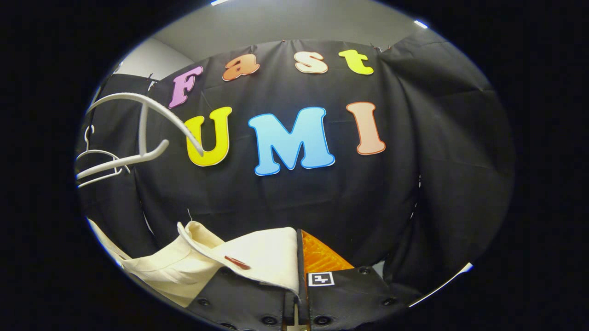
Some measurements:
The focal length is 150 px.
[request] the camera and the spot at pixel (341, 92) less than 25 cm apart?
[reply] No
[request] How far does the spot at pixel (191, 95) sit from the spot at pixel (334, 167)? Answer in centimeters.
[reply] Estimated: 92.8 cm.
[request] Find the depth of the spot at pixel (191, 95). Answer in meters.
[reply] That's 0.602 m.
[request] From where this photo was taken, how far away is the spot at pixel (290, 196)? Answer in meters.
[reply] It's roughly 0.640 m from the lens.
